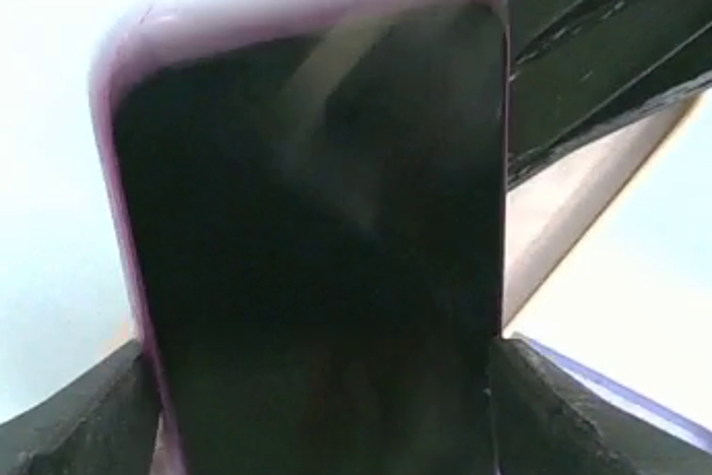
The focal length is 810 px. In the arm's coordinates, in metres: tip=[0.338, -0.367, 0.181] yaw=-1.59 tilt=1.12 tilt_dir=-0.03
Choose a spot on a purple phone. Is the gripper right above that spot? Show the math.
Purple phone: pixel (300, 143)
Where the gripper would land: (323, 358)
Error right in the picture ≈ -0.004 m
Error up in the picture ≈ 0.030 m
Picture right, in the arm's axes = (cos(yaw), sin(yaw)) = (cos(-1.59), sin(-1.59)) = (-0.019, -1.000)
Picture up, in the arm's axes = (-sin(yaw), cos(yaw)) = (1.000, -0.019)
Move = error right · picture right + error up · picture up = -0.004 · (-0.019, -1.000) + 0.030 · (1.000, -0.019) = (0.030, 0.003) m
Goal = tip + move = (0.338, -0.367) + (0.030, 0.003) = (0.368, -0.364) m
Length of the move = √(0.030² + 0.003²) = 0.030 m
Lined up (within 0.02 m)? 0.030 ≥ 0.02, so no
